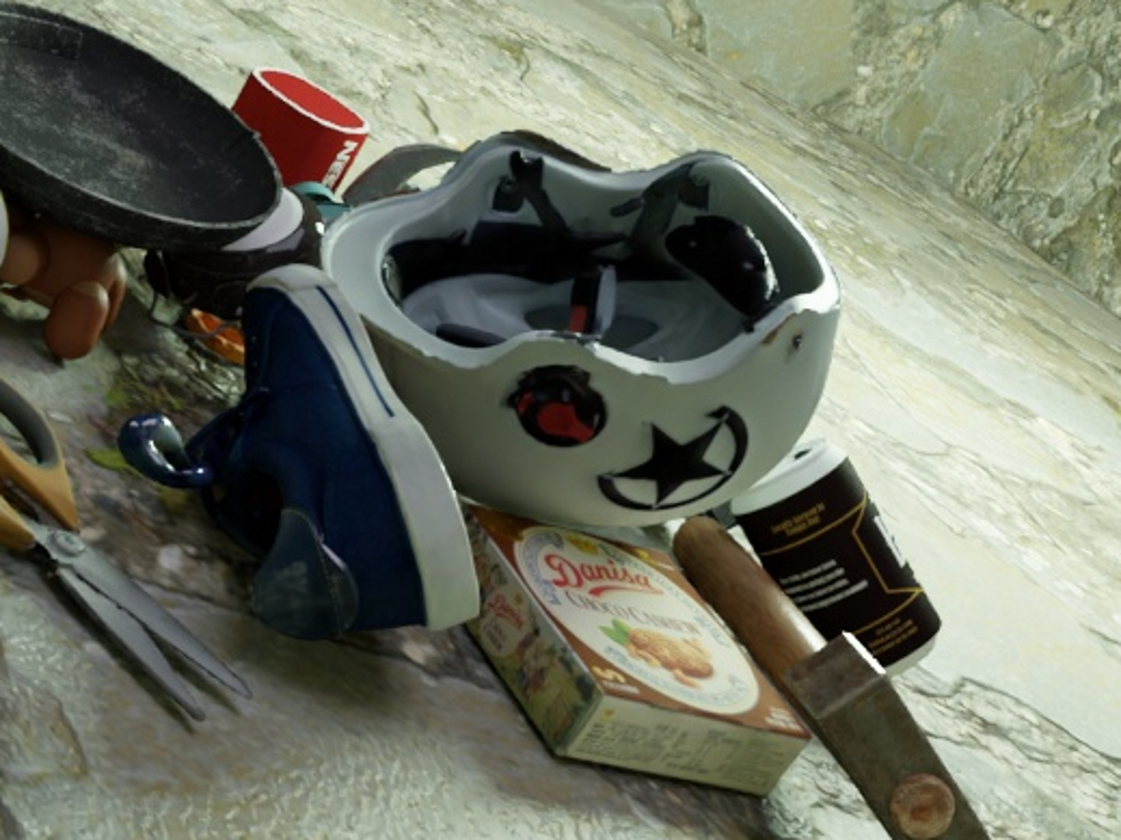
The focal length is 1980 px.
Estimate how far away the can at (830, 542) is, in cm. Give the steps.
Opposite edges: (769, 473), (919, 660)
Physical size parallel to the image plane ≈ 13.4 cm
Apparent size = sqrt((919 - 769)^2 + (660 - 473)^2) = 240 px
Distance = focal length * physical size / apparent size = 1980 * 13.4 / 240 = 110.5 cm
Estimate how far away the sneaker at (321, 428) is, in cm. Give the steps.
Opposite edges: (241, 310), (479, 603)
Physical size parallel to the image plane ≈ 17.3 cm
Apparent size = sqrt((479 - 241)^2 + (603 - 310)^2) = 377 px
Distance = focal length * physical size / apparent size = 1980 * 17.3 / 377 = 90.9 cm
